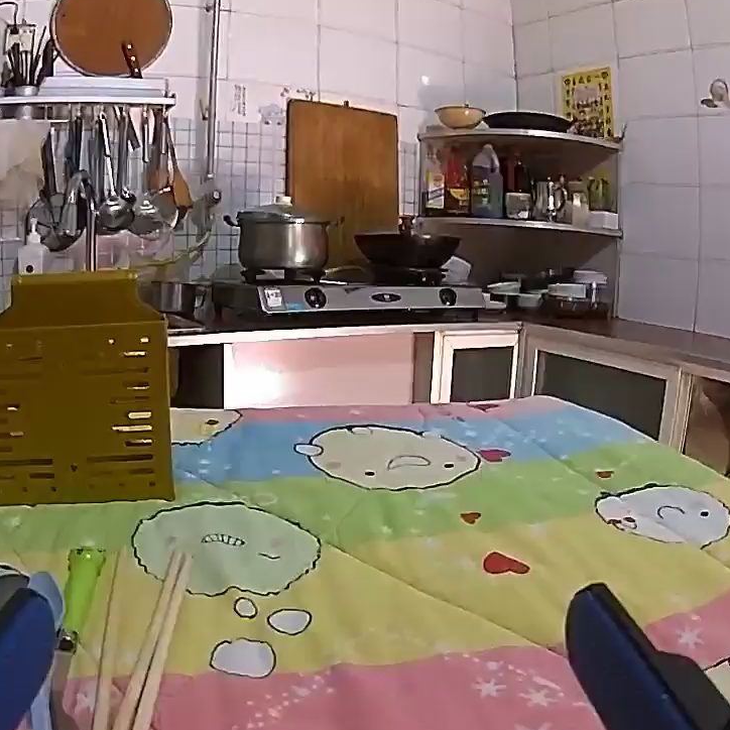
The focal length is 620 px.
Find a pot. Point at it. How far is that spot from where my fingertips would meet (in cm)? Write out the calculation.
Where the fingertips would meet: at (311, 578), depth ≈ 12.9 cm
Pot: at (279, 238), depth ≈ 155.1 cm
Ahead = object depth - fingertip depth = 155.1 - 12.9 = 142.2 cm
Right of the fingertips ≈ -7.0 cm
Down from the fingertips ≈ -46.7 cm
Total distance = √(ahead² + right² + down²) = √(142.2² + (-7.0)² + (-46.7)²) = 149.8 cm
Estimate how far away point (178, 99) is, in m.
1.701
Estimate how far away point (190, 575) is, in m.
0.335
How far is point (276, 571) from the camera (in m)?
0.340
